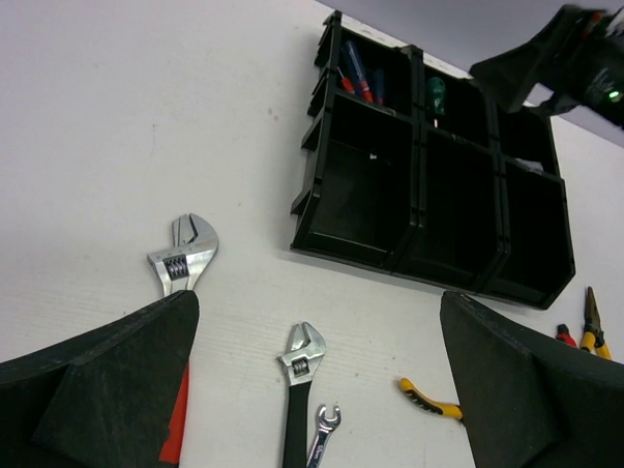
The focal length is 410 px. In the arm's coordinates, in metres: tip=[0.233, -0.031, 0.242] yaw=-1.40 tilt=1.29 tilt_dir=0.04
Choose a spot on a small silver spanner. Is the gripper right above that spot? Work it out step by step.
Small silver spanner: at (327, 425)
Going straight down, the gripper lands at: (219, 367)
Offset right in the image ≈ 0.108 m
Offset up in the image ≈ -0.051 m
Image right, in the arm's axes = (cos(yaw), sin(yaw)) = (cos(-1.40), sin(-1.40)) = (0.170, -0.985)
Image up, in the arm's axes = (-sin(yaw), cos(yaw)) = (0.985, 0.170)
Move = offset right × image right + offset up × image up = 0.108 × (0.170, -0.985) + (-0.051) × (0.985, 0.170) = (-0.032, -0.115) m
Goal = tip + move = (0.233, -0.031) + (-0.032, -0.115) = (0.201, -0.146) m
Length of the move = √((-0.032)² + (-0.115)²) = 0.119 m
Lined up (within 0.02 m)? 0.119 ≥ 0.02, so no
